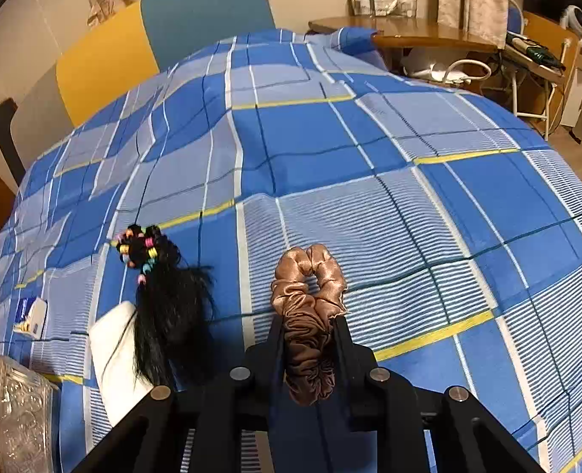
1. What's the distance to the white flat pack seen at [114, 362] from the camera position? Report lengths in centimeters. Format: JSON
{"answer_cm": 13.8}
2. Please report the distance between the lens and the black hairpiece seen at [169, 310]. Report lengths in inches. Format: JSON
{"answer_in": 5.8}
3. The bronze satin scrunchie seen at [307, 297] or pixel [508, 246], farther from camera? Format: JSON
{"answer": "pixel [508, 246]"}
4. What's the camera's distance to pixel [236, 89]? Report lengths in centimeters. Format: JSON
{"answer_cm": 33.1}
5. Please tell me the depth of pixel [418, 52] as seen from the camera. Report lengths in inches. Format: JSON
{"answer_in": 23.2}
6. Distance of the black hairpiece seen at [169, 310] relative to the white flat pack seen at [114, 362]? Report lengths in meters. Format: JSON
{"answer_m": 0.065}
